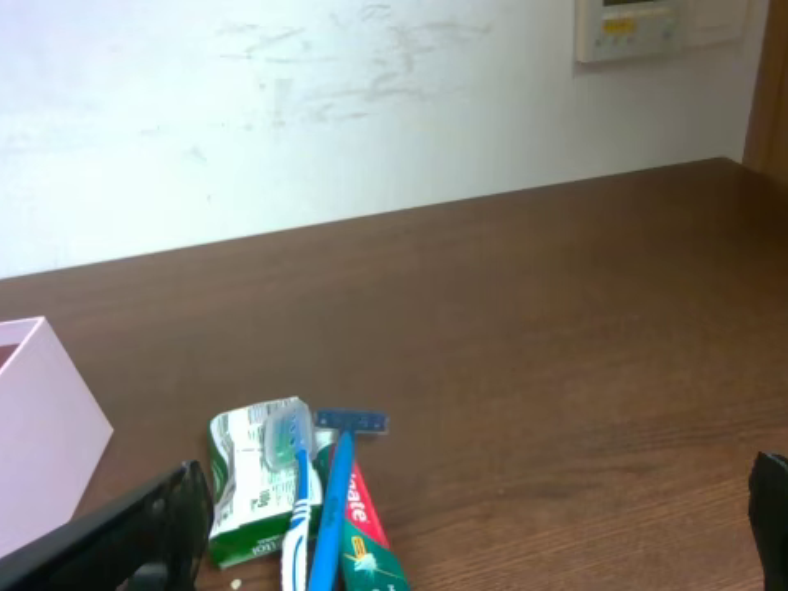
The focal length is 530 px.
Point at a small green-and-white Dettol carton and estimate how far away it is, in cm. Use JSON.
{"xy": [251, 490], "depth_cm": 26.7}
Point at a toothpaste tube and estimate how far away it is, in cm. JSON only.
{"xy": [380, 567], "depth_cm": 24.4}
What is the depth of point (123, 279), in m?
0.53
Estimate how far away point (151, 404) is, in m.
0.37
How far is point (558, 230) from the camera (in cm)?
56.1
